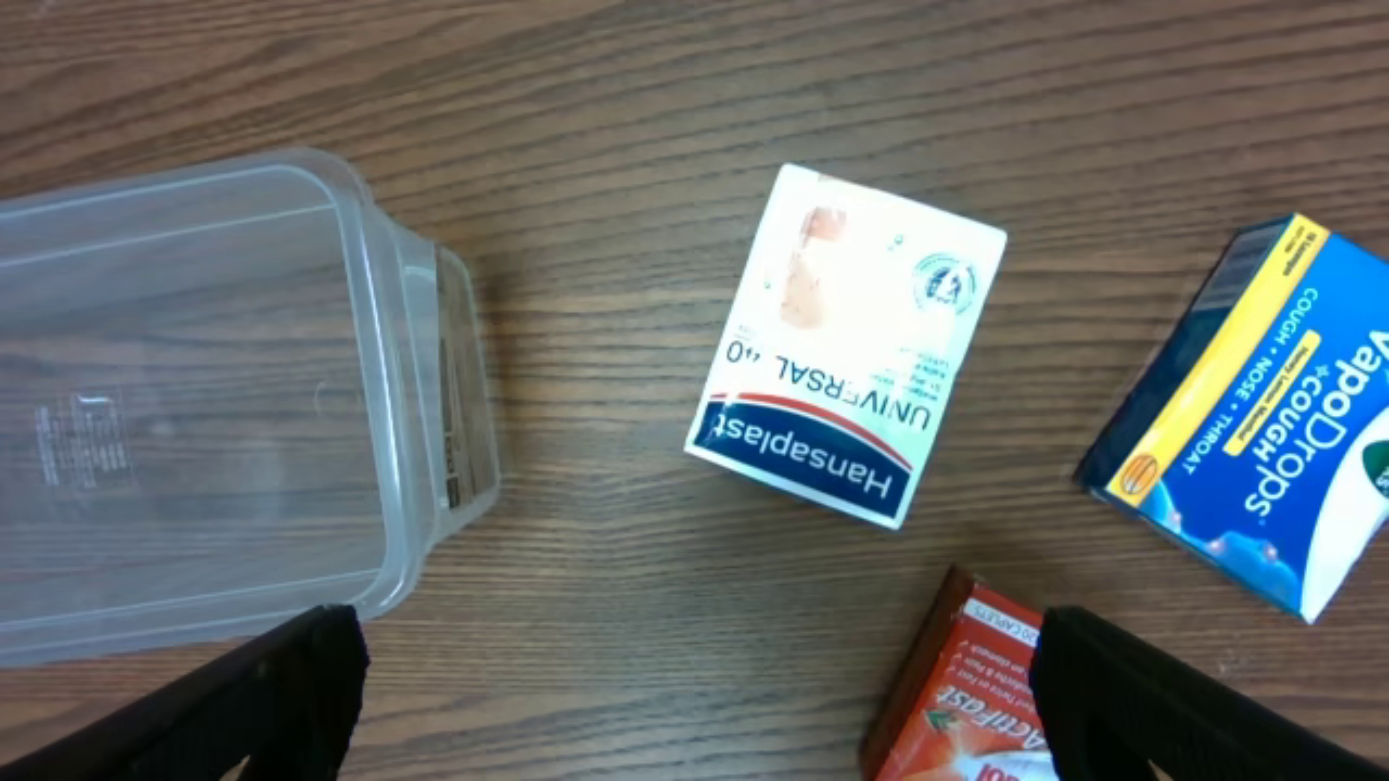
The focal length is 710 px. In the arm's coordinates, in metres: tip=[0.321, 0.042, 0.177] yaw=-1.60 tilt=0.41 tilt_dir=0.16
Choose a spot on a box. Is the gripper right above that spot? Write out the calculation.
Box: pixel (1238, 456)
Spot straight below the gripper: (725, 474)
Error right in the picture ≈ 0.172 m
Error up in the picture ≈ 0.008 m
Picture right, in the arm's axes = (cos(yaw), sin(yaw)) = (cos(-1.60), sin(-1.60)) = (-0.029, -1.000)
Picture up, in the arm's axes = (-sin(yaw), cos(yaw)) = (1.000, -0.029)
Move = error right * picture right + error up * picture up = 0.172 * (-0.029, -1.000) + 0.008 * (1.000, -0.029) = (0.003, -0.172) m
New position = tip + move = (0.321, 0.042) + (0.003, -0.172) = (0.324, -0.130) m
Distance to move = sqrt(0.003^2 + (-0.172)^2) = 0.172 m
Lined up (within 0.02 m)? 0.172 >= 0.02, so no
